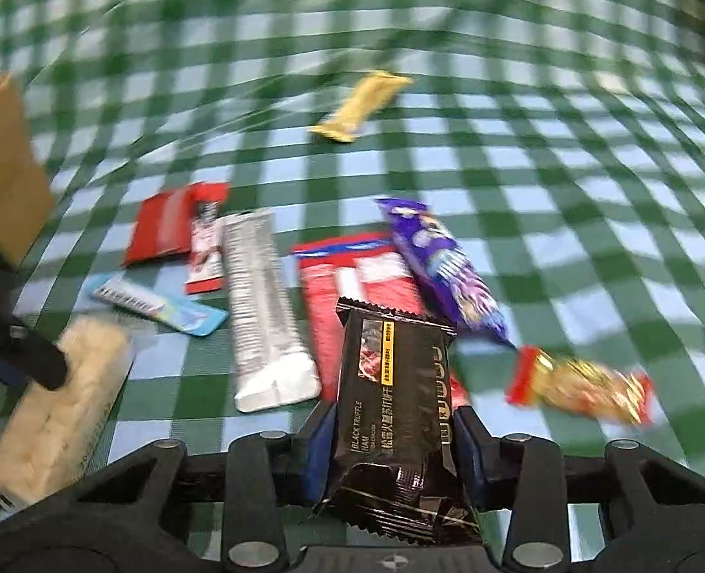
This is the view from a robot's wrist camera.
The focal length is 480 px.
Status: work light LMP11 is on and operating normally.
- Which lies at a shorter distance from the camera: point (410, 106) or the black truffle packet at (395, 399)?
- The black truffle packet at (395, 399).
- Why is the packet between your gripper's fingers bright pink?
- It isn't pink; it's black or dark brown.
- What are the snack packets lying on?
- A checked tablecloth
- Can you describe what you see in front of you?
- Several wrapped snacks in different colours are spread on a green and white checked tablecloth, with a dark packet between the gripper's black fingers.
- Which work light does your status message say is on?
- LMP11
